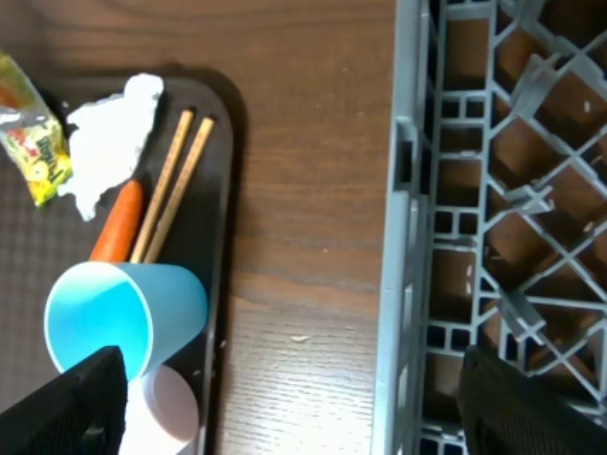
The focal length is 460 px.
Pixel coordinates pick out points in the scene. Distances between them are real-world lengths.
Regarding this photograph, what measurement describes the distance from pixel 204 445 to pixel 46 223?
0.722 ft

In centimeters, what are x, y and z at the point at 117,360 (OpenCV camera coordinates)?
(-3.7, 2.6, 9.1)

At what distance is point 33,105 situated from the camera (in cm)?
35.4

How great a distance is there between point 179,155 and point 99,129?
6.2cm

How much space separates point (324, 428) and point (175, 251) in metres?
0.162

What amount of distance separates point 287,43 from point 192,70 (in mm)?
76

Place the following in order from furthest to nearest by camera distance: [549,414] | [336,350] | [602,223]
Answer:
[336,350], [602,223], [549,414]

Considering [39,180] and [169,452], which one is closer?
[169,452]

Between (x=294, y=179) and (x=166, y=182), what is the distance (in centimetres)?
9.6

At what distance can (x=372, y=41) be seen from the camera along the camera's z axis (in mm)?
296

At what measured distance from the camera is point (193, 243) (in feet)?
1.094

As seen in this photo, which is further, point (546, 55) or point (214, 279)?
point (214, 279)

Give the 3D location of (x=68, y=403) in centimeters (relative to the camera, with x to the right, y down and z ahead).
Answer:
(-3.7, 2.8, 7.2)

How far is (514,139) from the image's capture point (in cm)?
26.5

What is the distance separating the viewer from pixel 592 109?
0.834 ft

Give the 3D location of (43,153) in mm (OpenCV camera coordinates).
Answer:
(-214, -61, 370)

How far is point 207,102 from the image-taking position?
326 millimetres

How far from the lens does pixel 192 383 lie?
1.097 feet

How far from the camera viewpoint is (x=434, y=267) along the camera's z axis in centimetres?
28.0

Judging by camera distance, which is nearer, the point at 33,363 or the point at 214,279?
the point at 214,279

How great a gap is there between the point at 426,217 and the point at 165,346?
166 millimetres

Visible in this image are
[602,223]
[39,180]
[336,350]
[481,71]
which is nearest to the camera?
[602,223]

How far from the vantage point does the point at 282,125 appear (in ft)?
1.034
